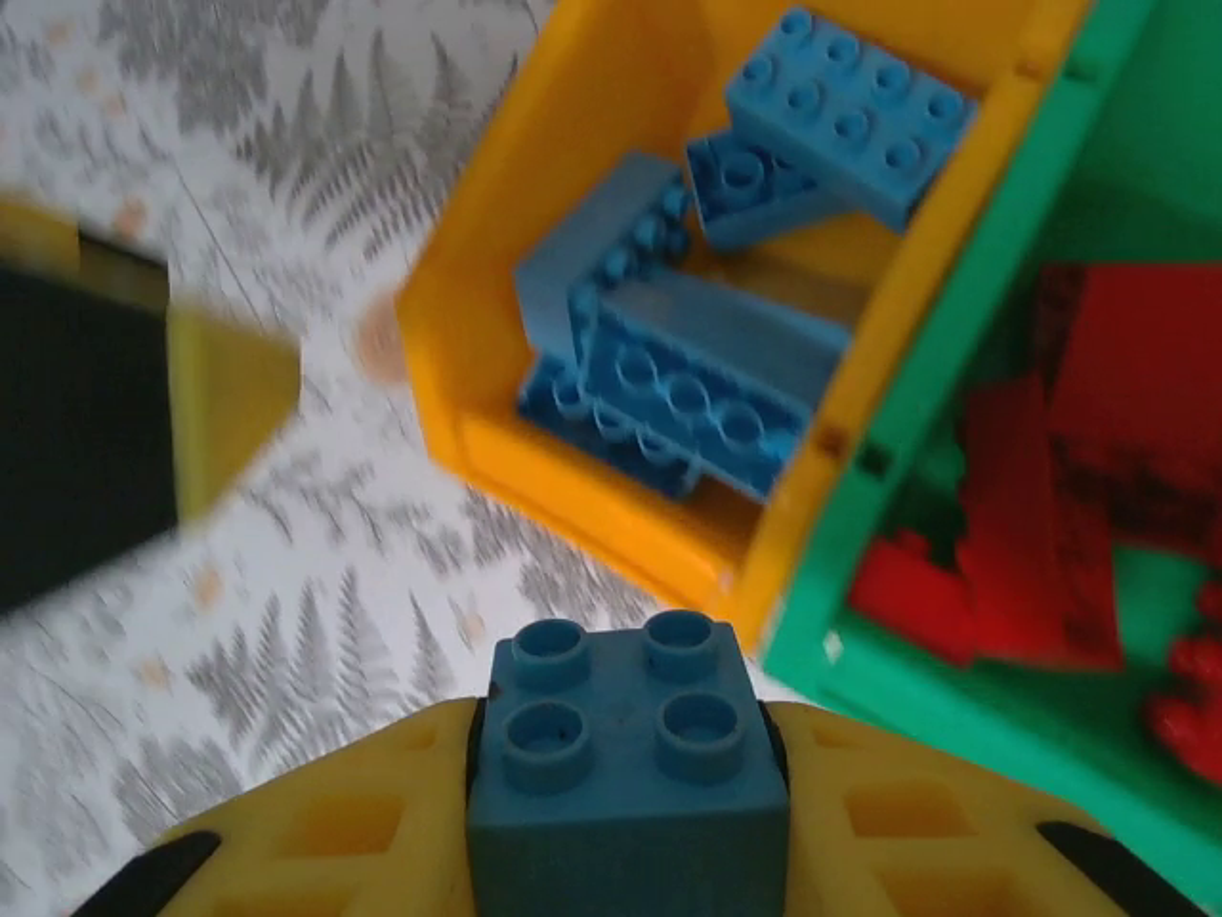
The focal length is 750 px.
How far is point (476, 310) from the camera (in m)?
0.211
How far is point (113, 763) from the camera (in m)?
0.306
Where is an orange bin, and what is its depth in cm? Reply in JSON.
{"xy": [625, 75], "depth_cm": 21.5}
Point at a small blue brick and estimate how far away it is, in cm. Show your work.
Location: (631, 793)
Opposite edges: (476, 764), (778, 764)
Size in the image = 778 - 476 = 302 px
Physical size: about 3.0 cm
Depth = focal length * physical size / size in the image = 750 * 3.0 / 302 = 7.5 cm
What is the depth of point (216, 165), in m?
0.341
